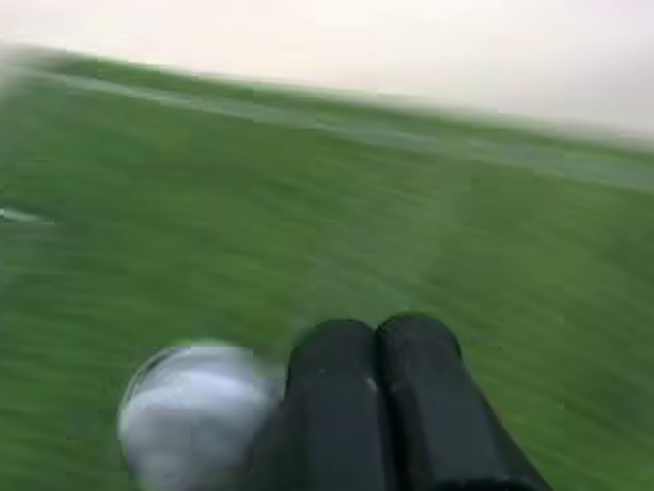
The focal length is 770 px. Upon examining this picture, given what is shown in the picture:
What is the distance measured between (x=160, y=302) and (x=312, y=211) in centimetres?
3.8

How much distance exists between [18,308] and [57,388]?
0.084 feet

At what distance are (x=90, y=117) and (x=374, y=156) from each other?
7.6 cm

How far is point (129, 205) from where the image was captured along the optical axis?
0.171 meters

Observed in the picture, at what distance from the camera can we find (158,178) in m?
0.178

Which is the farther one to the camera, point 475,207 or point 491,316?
point 475,207

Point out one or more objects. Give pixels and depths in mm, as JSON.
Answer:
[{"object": "soccer ball", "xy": [197, 419], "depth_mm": 93}]

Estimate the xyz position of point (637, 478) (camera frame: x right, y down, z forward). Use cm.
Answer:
(4.5, 3.3, 10.8)

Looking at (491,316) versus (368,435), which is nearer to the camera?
(368,435)

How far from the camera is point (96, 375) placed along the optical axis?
0.436 feet

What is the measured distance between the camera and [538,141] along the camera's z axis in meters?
0.175

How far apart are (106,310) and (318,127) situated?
6.9cm

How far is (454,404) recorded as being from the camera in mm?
75

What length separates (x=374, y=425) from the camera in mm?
72

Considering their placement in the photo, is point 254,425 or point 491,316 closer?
point 254,425

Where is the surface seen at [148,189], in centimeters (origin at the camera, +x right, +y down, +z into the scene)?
(-4.0, -1.2, 17.5)

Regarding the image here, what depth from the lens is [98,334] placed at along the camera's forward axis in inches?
5.56

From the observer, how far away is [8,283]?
0.155 meters
